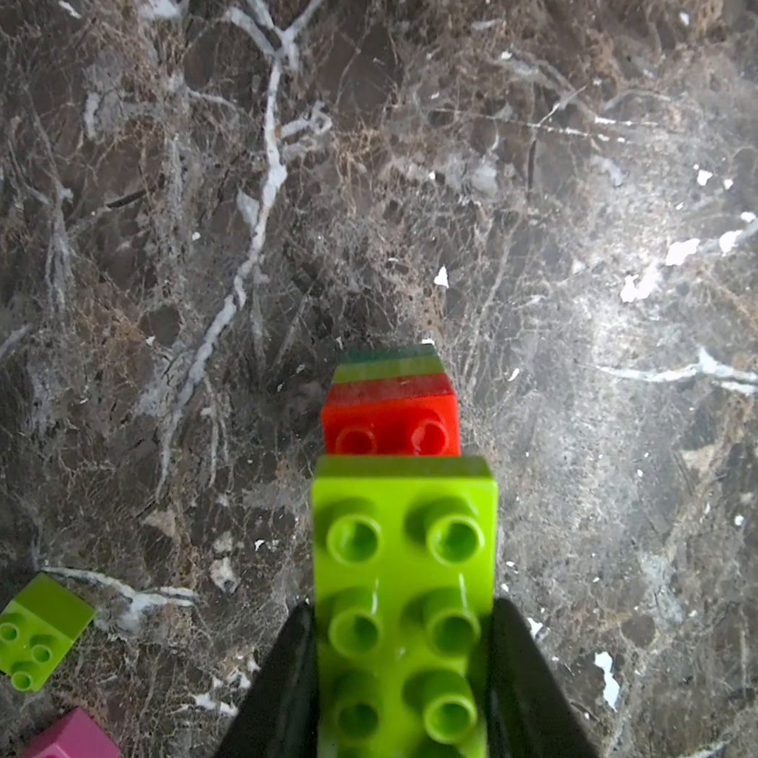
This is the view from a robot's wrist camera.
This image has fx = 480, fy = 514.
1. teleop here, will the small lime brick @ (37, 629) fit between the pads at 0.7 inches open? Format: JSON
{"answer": false}
